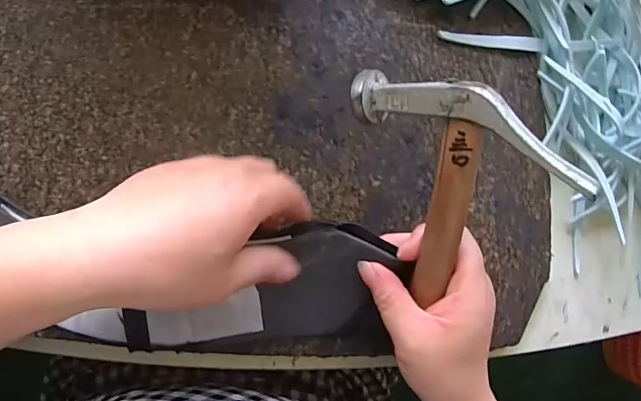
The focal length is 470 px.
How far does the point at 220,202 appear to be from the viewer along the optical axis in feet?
0.68

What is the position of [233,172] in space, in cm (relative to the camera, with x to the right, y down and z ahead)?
(-4.3, -1.4, 22.9)

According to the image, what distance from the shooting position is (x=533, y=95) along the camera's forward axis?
0.38 metres

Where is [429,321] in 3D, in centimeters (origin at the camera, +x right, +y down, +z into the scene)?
(6.6, 7.1, 26.5)

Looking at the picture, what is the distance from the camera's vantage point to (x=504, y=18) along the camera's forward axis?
38.0cm

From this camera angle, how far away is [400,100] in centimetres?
25.2

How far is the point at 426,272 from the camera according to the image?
0.28 m

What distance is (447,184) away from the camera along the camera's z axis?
0.819ft

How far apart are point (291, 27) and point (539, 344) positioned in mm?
344

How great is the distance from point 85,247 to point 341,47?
0.24 metres

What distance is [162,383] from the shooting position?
1.028 feet

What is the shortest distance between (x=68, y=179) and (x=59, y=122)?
41mm

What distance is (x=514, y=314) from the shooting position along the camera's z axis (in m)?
0.35

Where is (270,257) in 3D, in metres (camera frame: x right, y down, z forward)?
(-0.027, 0.031, 0.254)

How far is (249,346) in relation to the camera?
0.29m
